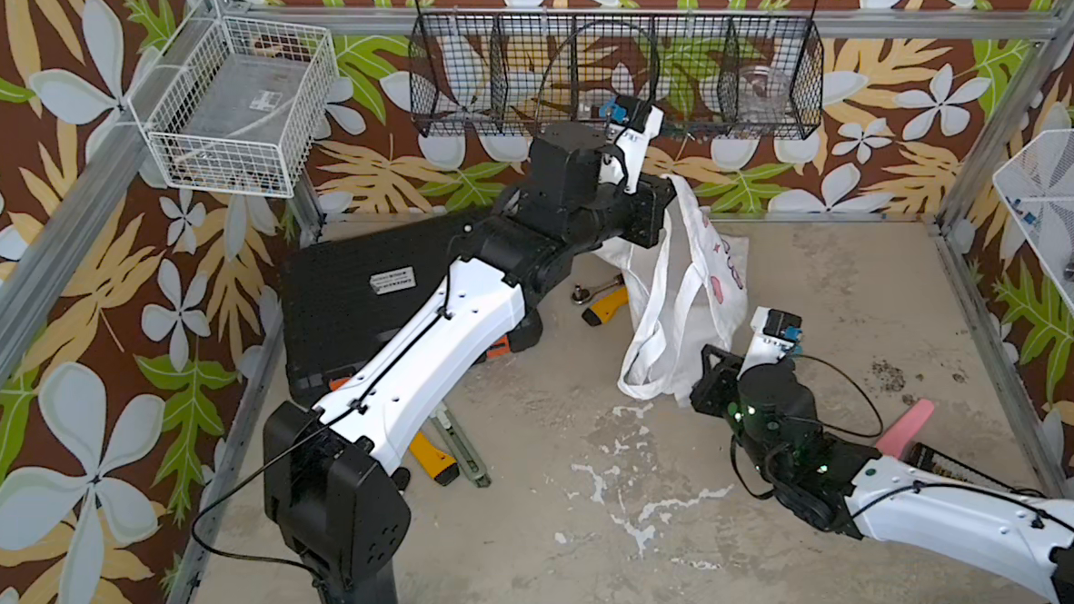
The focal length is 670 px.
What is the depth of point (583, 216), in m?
0.641
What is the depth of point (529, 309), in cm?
57.8
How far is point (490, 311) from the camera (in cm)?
53.5
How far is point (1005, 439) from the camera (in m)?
0.963
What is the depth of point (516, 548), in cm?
86.7
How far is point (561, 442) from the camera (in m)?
0.955
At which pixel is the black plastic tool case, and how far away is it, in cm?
(367, 291), 103.8 cm
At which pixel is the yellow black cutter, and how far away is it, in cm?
(443, 470), 91.0 cm
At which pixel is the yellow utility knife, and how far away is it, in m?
(604, 310), 1.073 m
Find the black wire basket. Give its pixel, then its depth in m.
(701, 64), 0.993 m
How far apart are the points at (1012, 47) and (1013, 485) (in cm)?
64.3
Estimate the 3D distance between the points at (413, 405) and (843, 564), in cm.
63.9
